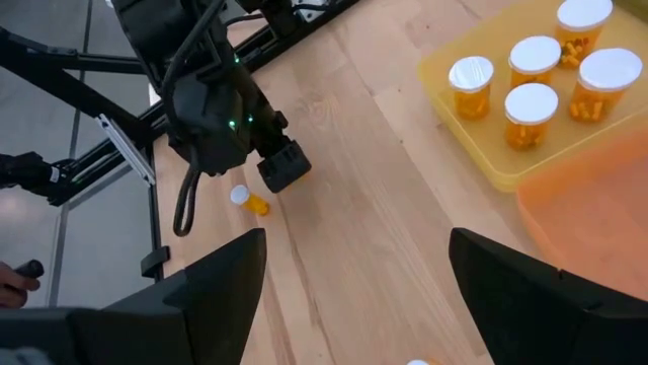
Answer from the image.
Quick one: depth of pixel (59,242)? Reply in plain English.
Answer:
The camera sees pixel (59,242) at a depth of 203 cm.
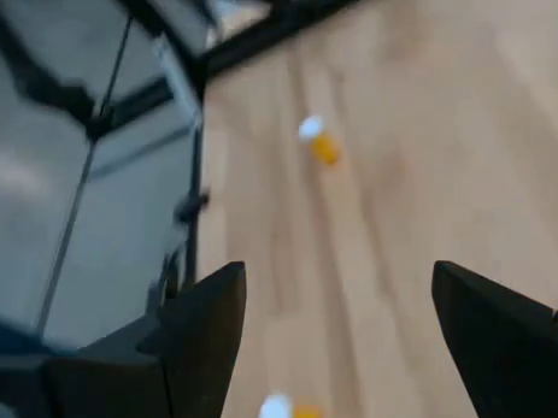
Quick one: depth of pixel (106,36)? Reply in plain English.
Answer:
The camera sees pixel (106,36) at a depth of 353 cm.
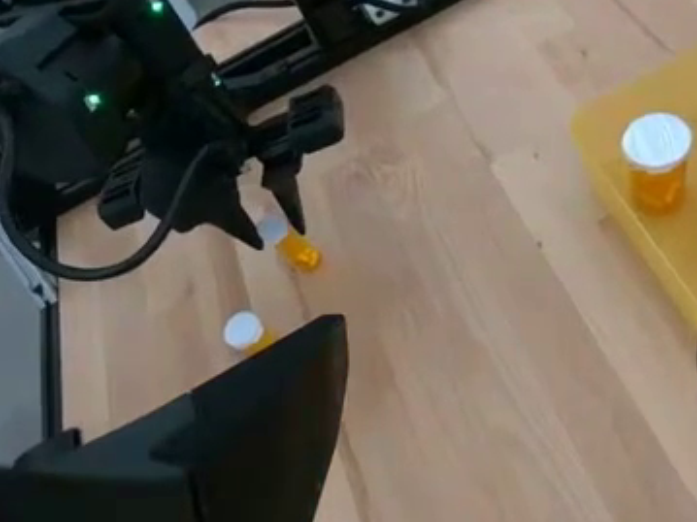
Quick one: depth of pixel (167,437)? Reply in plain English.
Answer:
The camera sees pixel (167,437) at a depth of 7 cm.
